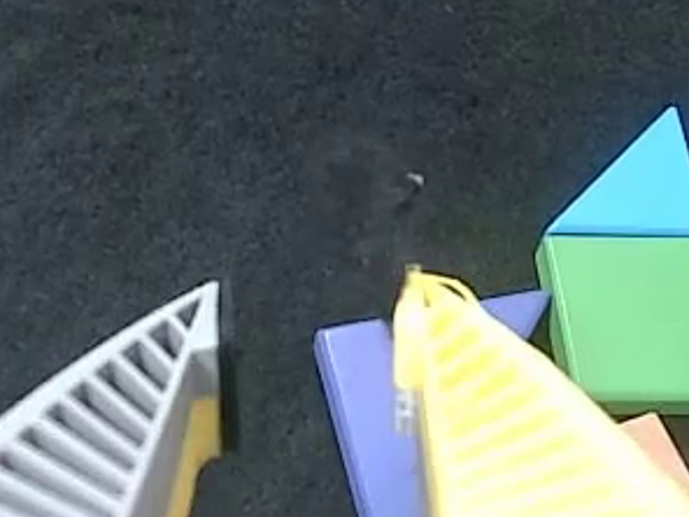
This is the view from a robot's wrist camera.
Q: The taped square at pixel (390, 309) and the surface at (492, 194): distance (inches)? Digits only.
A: Not found.
